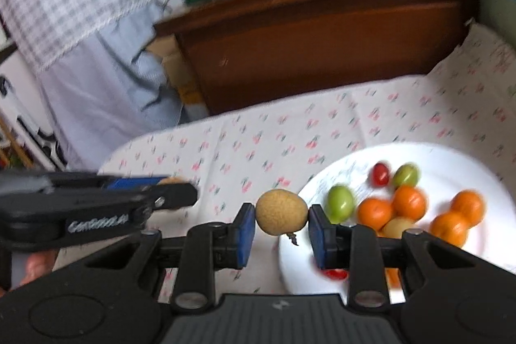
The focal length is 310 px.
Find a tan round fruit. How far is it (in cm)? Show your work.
Position in the image: (281, 212)
Edges: (281, 189), (281, 234)
Span in pixels = 234 − 189 = 45 px
True span ≈ 2.1 cm
Distance = focal length × true span ÷ span in pixels = 310 × 2.1 ÷ 45 = 14.5 cm
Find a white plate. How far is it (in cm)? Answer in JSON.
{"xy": [489, 175], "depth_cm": 23.1}
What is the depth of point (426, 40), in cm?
37.2
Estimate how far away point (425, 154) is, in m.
0.281
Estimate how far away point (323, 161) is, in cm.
33.3
